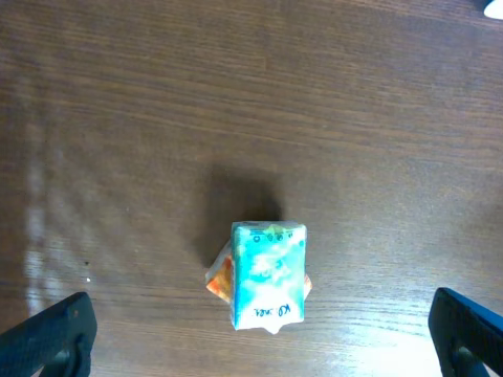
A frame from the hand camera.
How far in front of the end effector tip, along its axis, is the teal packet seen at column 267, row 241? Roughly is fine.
13 cm
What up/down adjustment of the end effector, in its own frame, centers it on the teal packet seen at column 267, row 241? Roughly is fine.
7 cm down
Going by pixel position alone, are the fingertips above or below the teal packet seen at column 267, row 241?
below
